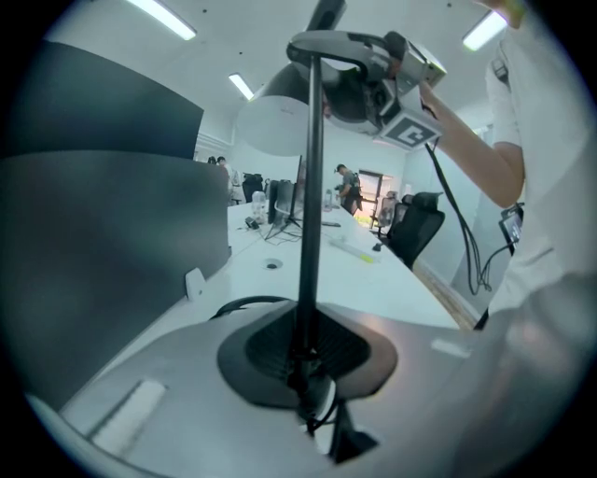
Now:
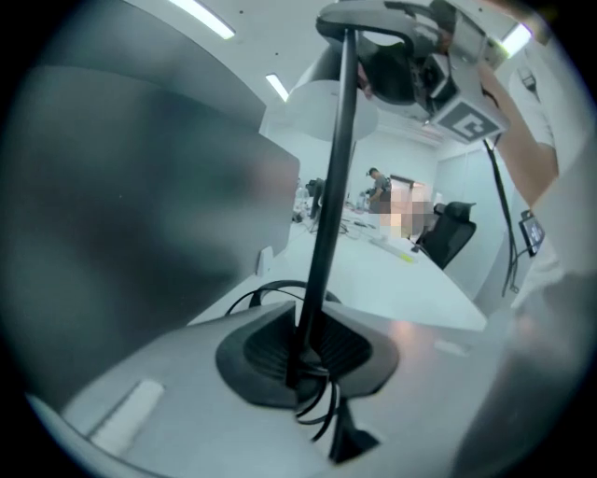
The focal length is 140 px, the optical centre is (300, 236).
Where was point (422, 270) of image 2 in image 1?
[385, 269]
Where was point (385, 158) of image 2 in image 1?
[353, 153]
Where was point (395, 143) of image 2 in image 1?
[363, 138]
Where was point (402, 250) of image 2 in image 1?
[362, 250]
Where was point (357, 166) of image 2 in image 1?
[326, 167]
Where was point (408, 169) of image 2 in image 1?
[376, 163]
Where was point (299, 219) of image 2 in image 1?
[256, 226]
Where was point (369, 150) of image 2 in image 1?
[338, 148]
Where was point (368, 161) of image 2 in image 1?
[336, 158]
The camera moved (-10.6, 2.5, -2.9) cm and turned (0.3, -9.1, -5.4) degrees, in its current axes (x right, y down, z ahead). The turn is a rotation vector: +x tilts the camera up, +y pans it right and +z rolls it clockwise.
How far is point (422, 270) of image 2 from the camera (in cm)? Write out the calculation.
Match in image 1: (385, 269)
Lens distortion: too large to triangulate
Depth by eye ≈ 41.9 cm
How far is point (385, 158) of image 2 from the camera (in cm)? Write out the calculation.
Match in image 1: (353, 153)
Lens distortion: too large to triangulate
Depth by eye ≈ 331.2 cm
